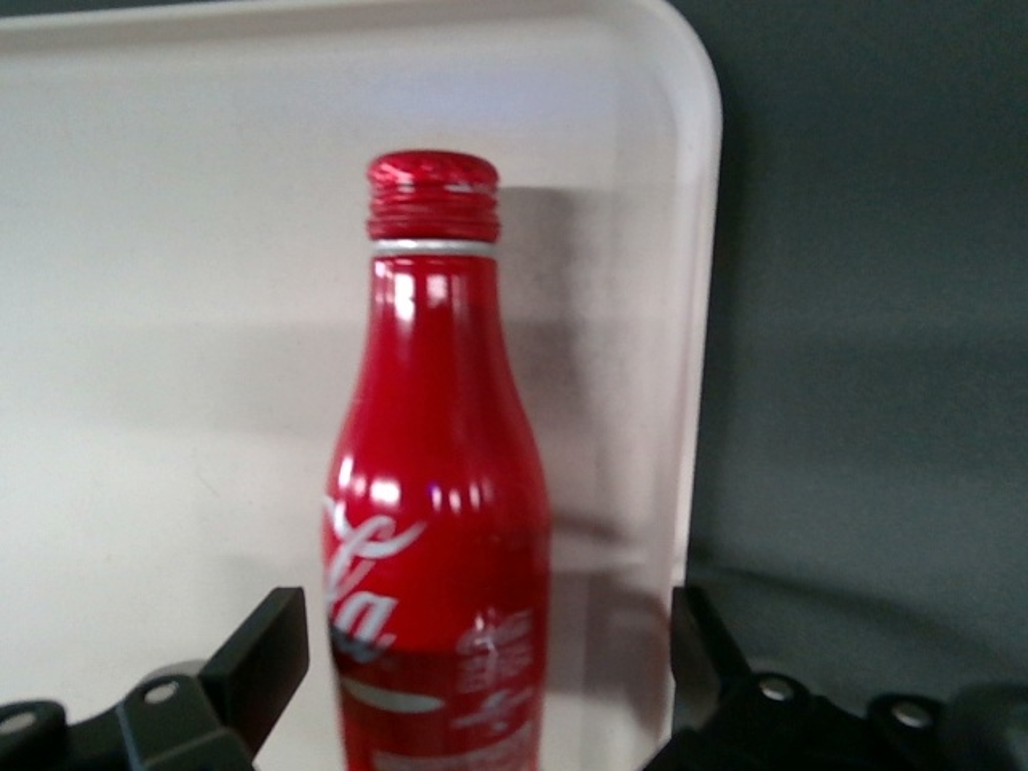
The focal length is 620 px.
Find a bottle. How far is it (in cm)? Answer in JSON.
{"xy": [434, 529], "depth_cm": 12.2}
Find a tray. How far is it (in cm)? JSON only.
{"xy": [161, 241], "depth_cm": 18.3}
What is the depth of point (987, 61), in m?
0.13
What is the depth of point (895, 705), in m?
0.09
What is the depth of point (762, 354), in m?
0.15
